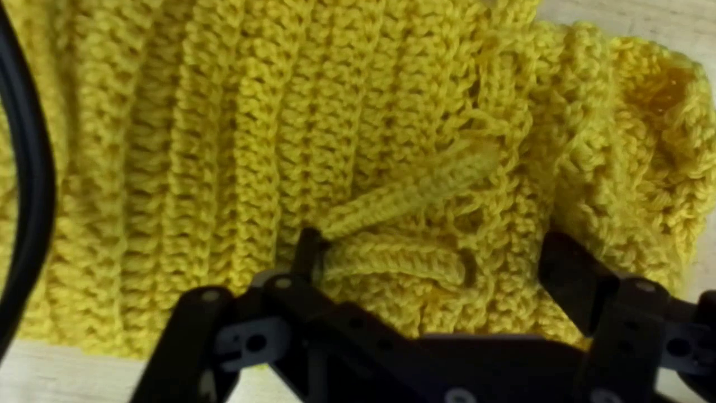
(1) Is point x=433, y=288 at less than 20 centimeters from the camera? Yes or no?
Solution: Yes
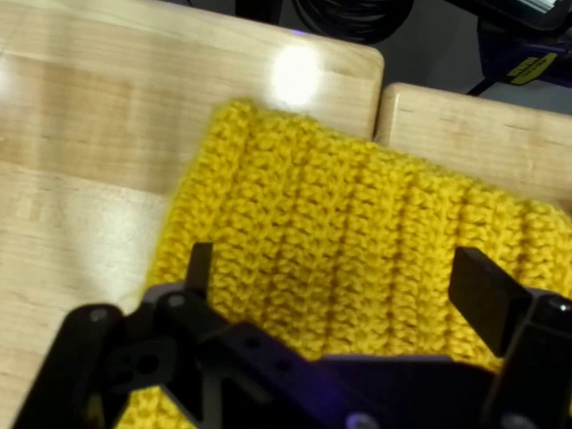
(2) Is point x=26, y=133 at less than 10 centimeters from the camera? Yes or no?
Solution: No
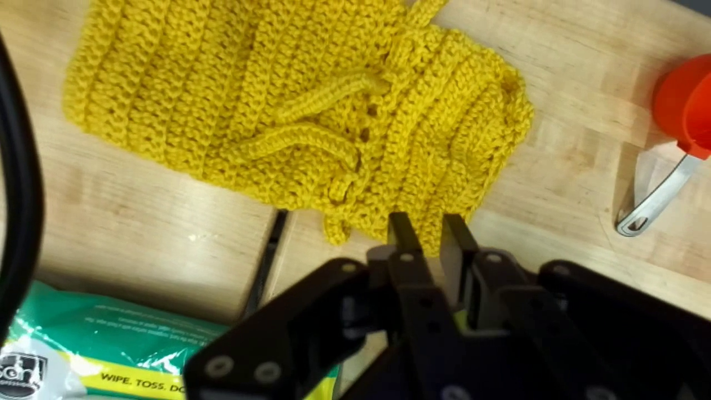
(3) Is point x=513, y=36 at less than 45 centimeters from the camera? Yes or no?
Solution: Yes
